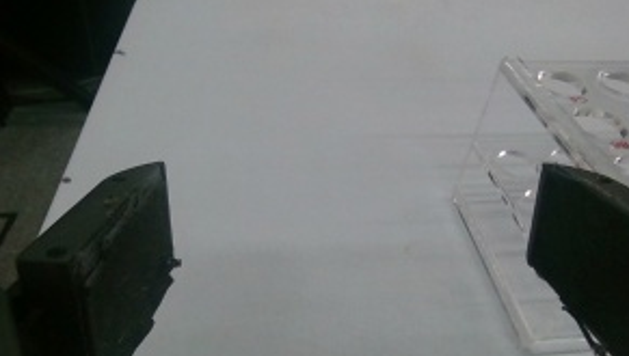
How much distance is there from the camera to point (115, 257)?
0.235 feet

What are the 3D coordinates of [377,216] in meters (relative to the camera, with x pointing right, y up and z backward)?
(0.028, -0.018, -0.212)

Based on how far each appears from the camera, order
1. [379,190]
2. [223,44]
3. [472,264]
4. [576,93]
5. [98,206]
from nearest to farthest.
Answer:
[98,206] → [576,93] → [472,264] → [379,190] → [223,44]

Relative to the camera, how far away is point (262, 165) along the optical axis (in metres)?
0.233

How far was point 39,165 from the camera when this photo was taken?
125.2 centimetres

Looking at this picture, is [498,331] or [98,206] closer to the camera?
[98,206]

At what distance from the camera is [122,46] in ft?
1.028

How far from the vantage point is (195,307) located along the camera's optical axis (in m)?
0.172

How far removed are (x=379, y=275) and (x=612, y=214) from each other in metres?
0.113

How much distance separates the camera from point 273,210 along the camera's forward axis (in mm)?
211

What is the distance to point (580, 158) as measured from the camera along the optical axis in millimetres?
138

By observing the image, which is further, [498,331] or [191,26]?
[191,26]

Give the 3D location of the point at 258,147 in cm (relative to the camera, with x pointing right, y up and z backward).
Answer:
(-2.9, 1.6, -24.3)

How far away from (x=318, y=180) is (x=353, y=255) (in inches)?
1.86

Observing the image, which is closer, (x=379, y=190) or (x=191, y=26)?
(x=379, y=190)

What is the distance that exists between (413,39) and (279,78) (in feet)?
0.372

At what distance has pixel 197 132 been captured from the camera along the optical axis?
249 millimetres

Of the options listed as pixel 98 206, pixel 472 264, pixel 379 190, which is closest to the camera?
pixel 98 206

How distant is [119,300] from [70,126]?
1.499 m

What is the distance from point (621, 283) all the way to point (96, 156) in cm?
22.2

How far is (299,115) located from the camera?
265mm

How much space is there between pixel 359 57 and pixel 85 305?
0.282 m

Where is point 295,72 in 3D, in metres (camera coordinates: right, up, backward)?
(-0.013, 0.068, -0.301)
